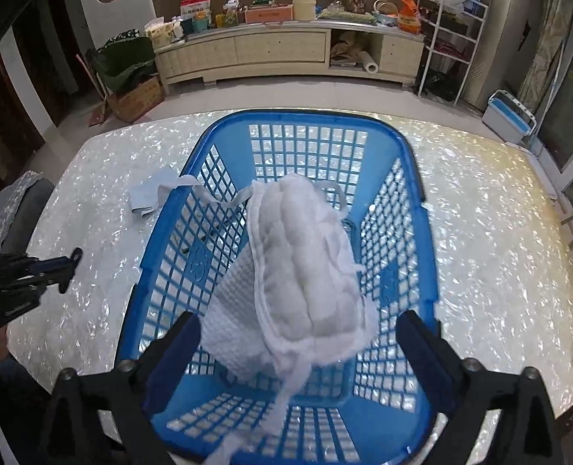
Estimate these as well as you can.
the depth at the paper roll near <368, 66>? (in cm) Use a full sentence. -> The scene depth at the paper roll near <368, 66> is 121 cm.
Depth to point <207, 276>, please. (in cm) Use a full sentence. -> Along the camera's viewing axis, point <207, 276> is 20 cm out.
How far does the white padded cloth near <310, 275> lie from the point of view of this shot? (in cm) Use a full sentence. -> The scene depth at the white padded cloth near <310, 275> is 14 cm.
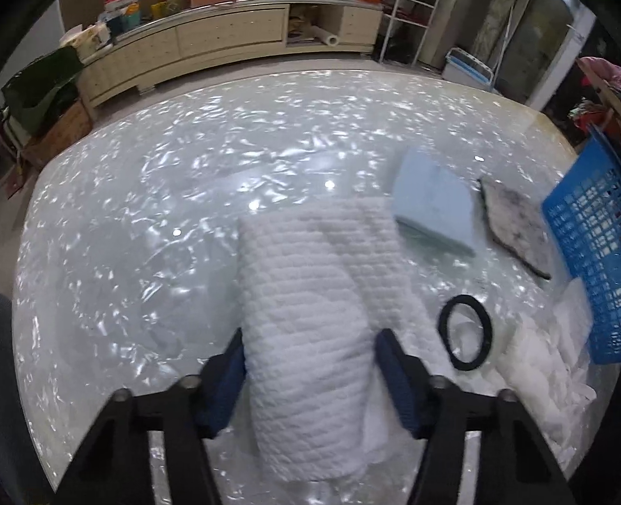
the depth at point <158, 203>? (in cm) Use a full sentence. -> The scene depth at point <158, 203> is 15 cm.
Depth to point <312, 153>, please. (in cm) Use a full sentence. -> Along the camera's viewing axis, point <312, 153> is 18 cm out.
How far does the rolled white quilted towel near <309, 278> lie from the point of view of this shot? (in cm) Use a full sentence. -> The scene depth at the rolled white quilted towel near <309, 278> is 11 cm.
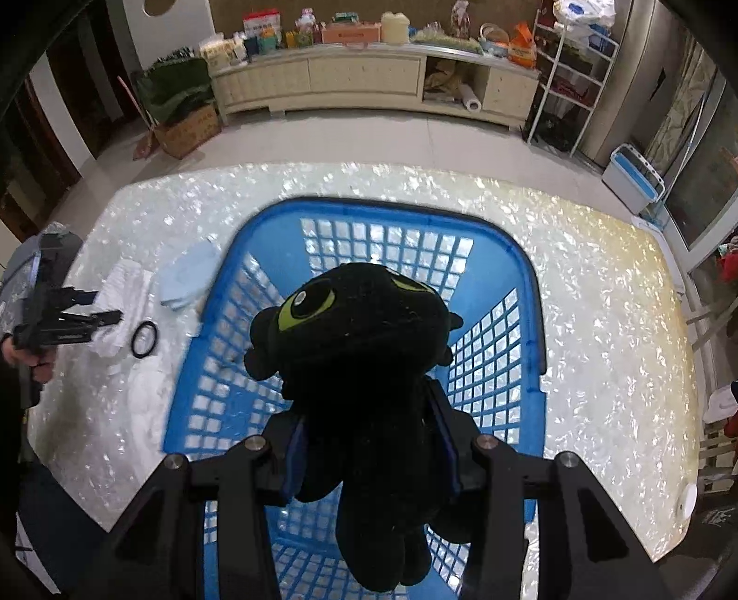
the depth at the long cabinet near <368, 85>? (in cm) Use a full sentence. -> The scene depth at the long cabinet near <368, 85> is 112 cm.
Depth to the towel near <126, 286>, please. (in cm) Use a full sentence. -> Along the camera's viewing axis, the towel near <126, 286> is 29 cm out.
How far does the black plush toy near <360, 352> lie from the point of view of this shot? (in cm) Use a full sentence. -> The scene depth at the black plush toy near <360, 352> is 9 cm.
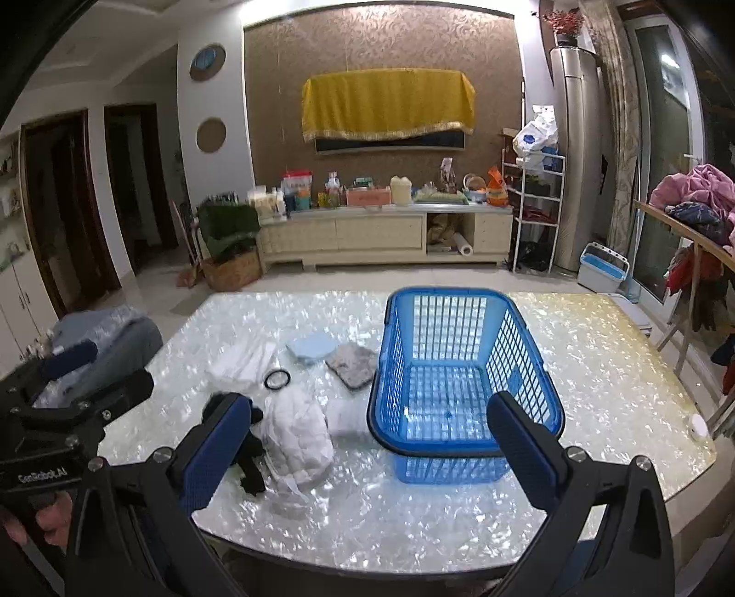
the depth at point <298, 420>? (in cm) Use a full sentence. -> The scene depth at point <298, 420> is 35 cm.
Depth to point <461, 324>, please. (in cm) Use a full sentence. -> Along the camera's viewing axis, point <461, 324> is 41 cm out.
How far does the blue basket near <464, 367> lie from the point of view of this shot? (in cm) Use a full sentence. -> The scene depth at the blue basket near <464, 367> is 43 cm.
